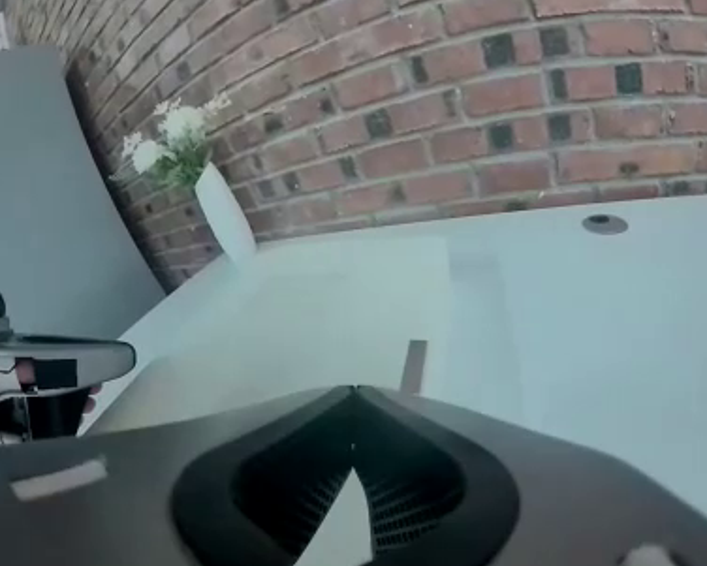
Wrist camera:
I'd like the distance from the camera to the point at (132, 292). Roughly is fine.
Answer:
74 cm.
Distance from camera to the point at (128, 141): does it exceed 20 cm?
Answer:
Yes.
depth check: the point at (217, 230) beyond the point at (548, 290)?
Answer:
Yes.
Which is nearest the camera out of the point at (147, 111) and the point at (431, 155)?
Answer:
The point at (431, 155).
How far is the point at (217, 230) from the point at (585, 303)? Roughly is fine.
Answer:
60 cm.
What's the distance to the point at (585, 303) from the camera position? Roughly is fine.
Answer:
23 cm.
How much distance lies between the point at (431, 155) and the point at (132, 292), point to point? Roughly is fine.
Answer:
89 cm.
